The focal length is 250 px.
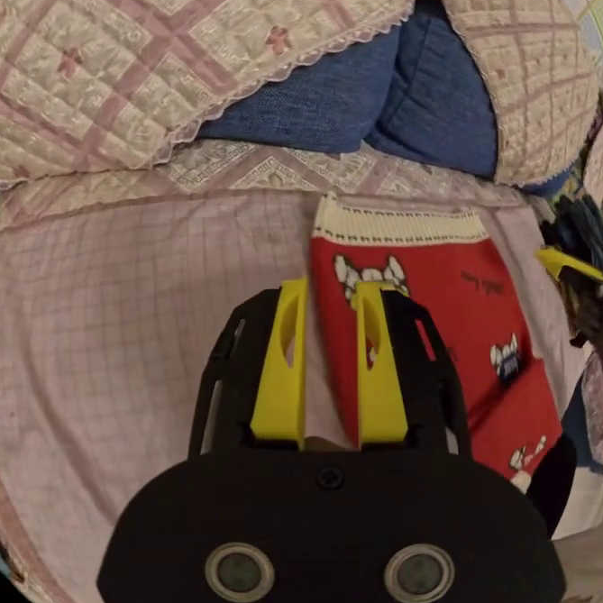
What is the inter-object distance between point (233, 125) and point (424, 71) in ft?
1.19

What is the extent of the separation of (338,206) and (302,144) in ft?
0.47

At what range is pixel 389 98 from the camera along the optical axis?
36.5cm

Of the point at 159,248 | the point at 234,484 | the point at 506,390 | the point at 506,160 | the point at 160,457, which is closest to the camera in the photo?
the point at 234,484

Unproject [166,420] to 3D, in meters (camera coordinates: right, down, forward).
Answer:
(-0.130, 0.113, 0.211)

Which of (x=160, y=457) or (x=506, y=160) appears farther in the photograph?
(x=506, y=160)

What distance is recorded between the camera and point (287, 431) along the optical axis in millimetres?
66

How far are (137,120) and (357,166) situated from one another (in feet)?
1.21

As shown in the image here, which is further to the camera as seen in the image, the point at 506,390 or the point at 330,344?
the point at 506,390

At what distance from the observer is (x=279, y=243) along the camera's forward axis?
1.007 ft

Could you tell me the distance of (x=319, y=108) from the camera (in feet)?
0.99

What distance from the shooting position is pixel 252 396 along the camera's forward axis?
2.94 inches

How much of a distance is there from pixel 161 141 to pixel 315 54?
0.728ft

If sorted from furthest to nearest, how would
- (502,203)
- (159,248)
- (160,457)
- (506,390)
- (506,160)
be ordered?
1. (502,203)
2. (506,160)
3. (506,390)
4. (159,248)
5. (160,457)

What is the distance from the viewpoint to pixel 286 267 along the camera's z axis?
0.30 metres

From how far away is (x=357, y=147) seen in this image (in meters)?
0.43

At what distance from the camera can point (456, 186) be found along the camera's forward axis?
0.51 metres

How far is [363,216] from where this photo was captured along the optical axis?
0.35m

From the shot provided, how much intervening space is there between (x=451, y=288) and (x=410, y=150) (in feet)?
1.06

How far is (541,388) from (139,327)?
639 mm

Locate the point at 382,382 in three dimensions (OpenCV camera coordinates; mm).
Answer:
(25, 26, 74)

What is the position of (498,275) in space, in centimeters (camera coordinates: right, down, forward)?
(39.1, -4.6, 40.5)
